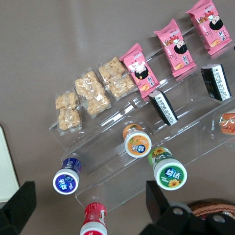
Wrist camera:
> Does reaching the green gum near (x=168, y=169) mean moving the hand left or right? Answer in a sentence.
With the gripper as reference, the green gum near (x=168, y=169) sits to the right.
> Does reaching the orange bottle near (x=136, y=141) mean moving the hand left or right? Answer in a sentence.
With the gripper as reference, the orange bottle near (x=136, y=141) sits to the right.
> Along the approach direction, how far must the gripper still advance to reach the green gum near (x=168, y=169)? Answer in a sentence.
In the pointing direction, the distance still to close between the jaws and the green gum near (x=168, y=169) is 17.0 centimetres.
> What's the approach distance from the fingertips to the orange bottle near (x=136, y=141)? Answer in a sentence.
The gripper's remaining advance to be level with the orange bottle near (x=136, y=141) is 23.0 centimetres.
